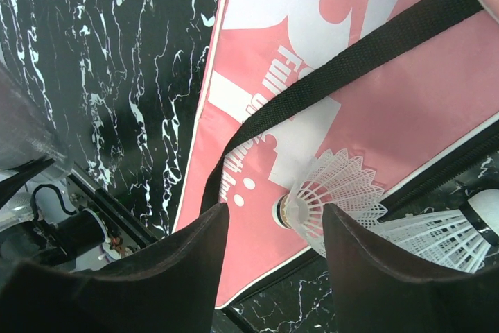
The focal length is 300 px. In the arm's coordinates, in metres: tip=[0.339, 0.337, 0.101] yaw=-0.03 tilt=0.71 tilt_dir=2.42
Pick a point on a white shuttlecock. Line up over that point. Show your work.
White shuttlecock: at (335, 182)
Where the gripper would land: (331, 165)
Offset right in the image ≈ 0.004 m
Offset up in the image ≈ -0.012 m
Image right, in the arm's axes = (cos(yaw), sin(yaw)) = (cos(-0.03), sin(-0.03)) = (1.000, -0.030)
Image up, in the arm's axes = (-sin(yaw), cos(yaw)) = (0.030, 1.000)
Move = offset right × image right + offset up × image up = 0.004 × (1.000, -0.030) + (-0.012) × (0.030, 1.000) = (0.004, -0.012) m
Goal = tip + move = (0.339, 0.337) + (0.004, -0.012) = (0.343, 0.325) m
Distance to move = √(0.004² + (-0.012)²) = 0.013 m
Lined up before moving (within 0.02 m)? 0.013 < 0.02, so yes
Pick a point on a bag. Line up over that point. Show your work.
Bag: at (427, 104)
Where the gripper would land: (331, 165)
Offset right in the image ≈ 0.050 m
Offset up in the image ≈ 0.046 m
Image right, in the arm's axes = (cos(yaw), sin(yaw)) = (cos(-0.03), sin(-0.03)) = (1.000, -0.030)
Image up, in the arm's axes = (-sin(yaw), cos(yaw)) = (0.030, 1.000)
Move = offset right × image right + offset up × image up = 0.050 × (1.000, -0.030) + 0.046 × (0.030, 1.000) = (0.051, 0.044) m
Goal = tip + move = (0.339, 0.337) + (0.051, 0.044) = (0.390, 0.381) m
Distance to move = √(0.051² + 0.044²) = 0.067 m
Lined up before moving (within 0.02 m)? 0.067 ≥ 0.02, so no
